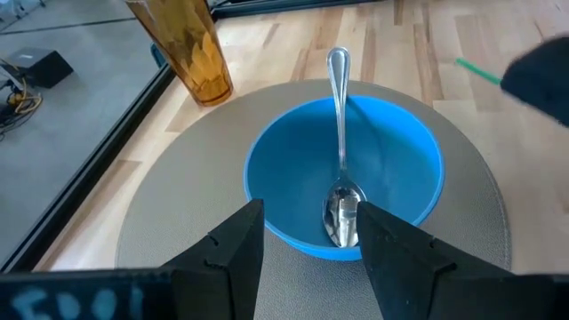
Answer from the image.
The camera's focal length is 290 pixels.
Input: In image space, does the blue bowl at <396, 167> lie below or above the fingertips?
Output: Above.
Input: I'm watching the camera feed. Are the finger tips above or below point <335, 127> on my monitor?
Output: Below.
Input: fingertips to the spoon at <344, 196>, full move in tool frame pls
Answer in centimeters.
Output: 3.9 cm right; 5.6 cm down; 12.6 cm forward.
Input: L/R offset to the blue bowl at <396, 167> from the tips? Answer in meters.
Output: 0.088 m right.
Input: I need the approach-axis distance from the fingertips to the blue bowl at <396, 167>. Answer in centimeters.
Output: 14.6 cm.
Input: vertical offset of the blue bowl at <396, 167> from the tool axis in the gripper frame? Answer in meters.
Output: 0.037 m down.
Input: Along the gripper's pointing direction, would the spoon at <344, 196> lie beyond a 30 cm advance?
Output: No.
